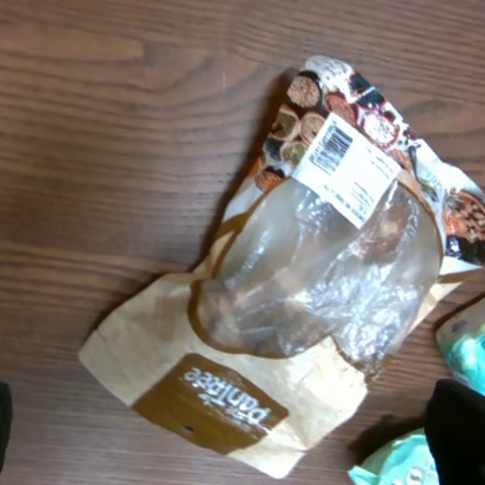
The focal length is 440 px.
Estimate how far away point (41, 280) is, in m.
0.25
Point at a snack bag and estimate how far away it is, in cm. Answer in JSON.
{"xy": [241, 350], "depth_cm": 22.2}
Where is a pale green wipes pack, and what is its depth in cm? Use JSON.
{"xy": [403, 456], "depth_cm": 26.3}
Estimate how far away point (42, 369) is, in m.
0.26
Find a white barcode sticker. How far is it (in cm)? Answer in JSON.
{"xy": [349, 173], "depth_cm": 21.9}
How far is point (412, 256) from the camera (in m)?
0.23
